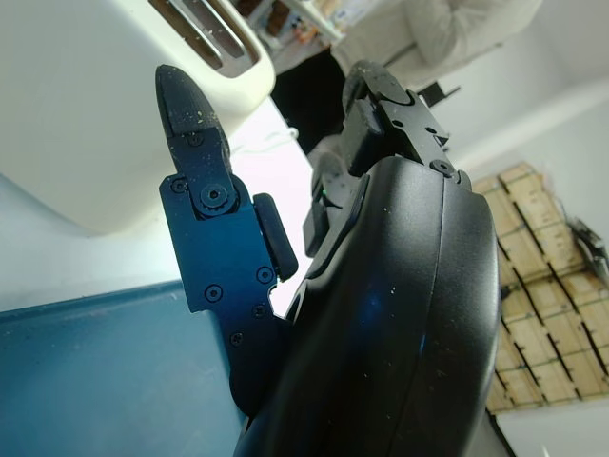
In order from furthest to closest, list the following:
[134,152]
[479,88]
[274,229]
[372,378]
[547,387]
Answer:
[479,88] > [547,387] > [134,152] > [274,229] > [372,378]

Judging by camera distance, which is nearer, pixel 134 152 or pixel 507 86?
pixel 134 152

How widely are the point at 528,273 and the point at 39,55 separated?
343.1 cm

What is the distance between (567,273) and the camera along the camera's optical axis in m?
2.445

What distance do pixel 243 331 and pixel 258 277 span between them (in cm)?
1.3

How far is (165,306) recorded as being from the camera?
0.227m

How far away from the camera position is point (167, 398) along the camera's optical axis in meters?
0.199

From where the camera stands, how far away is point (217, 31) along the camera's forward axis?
6.99 inches

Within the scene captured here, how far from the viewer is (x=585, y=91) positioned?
2.497 meters

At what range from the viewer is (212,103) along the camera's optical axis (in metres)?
0.143

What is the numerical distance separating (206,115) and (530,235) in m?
3.368

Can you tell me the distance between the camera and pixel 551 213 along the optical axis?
2535mm

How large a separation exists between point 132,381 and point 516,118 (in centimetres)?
366.5

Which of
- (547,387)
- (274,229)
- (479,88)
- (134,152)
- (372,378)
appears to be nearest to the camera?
(372,378)

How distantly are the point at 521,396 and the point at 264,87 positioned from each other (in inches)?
138.12

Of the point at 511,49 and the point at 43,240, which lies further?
the point at 511,49

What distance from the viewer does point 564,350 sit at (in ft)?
7.631

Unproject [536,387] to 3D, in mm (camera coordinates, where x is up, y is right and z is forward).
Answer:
(-1430, 2116, 2440)

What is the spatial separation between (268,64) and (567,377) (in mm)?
3439

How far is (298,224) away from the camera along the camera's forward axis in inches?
17.99

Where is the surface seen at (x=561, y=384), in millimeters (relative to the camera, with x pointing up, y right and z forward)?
(-1363, 2272, 2345)

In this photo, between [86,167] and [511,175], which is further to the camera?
[511,175]

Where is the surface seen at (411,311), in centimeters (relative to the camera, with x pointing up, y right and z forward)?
(-1.8, 2.3, 5.7)
